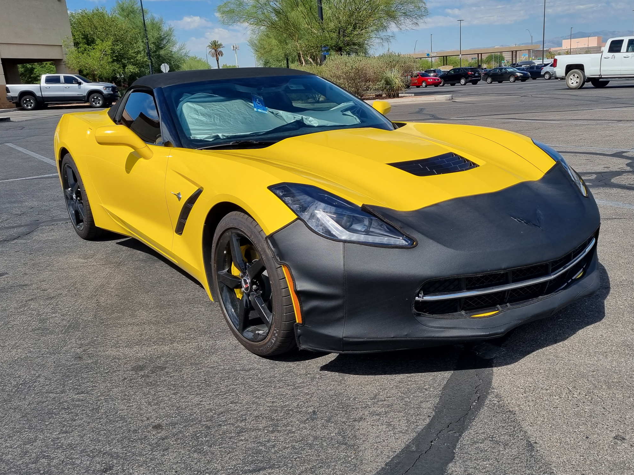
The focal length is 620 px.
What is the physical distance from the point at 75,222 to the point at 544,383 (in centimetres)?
431

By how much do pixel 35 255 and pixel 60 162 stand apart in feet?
3.32

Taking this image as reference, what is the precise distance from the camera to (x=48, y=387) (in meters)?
2.85

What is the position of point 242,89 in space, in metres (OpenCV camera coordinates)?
(-0.48, -0.95, 4.00)

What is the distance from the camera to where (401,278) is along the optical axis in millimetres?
2448

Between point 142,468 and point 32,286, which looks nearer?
point 142,468

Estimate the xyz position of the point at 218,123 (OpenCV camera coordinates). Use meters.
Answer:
(-0.59, -0.68, 3.74)

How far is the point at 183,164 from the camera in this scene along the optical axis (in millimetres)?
3392

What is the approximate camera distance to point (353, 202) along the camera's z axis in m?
2.65

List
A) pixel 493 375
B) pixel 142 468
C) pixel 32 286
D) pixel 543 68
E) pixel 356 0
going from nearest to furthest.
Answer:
pixel 142 468, pixel 493 375, pixel 32 286, pixel 356 0, pixel 543 68

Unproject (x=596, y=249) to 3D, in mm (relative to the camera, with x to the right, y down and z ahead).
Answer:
(1459, 62, 3201)

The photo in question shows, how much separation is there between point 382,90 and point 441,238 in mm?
25111

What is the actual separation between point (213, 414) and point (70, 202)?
11.8 ft

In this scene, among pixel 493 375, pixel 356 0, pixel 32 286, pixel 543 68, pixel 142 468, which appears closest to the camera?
pixel 142 468

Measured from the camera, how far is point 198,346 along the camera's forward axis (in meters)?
3.19

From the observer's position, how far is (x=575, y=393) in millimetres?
2455

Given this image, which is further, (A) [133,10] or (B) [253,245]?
(A) [133,10]

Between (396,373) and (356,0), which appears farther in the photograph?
(356,0)

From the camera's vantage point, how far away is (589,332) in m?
2.98

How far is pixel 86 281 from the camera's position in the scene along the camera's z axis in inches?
172

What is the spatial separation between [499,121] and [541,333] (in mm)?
11063

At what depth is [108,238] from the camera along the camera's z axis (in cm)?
541

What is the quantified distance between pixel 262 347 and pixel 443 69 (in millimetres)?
58766
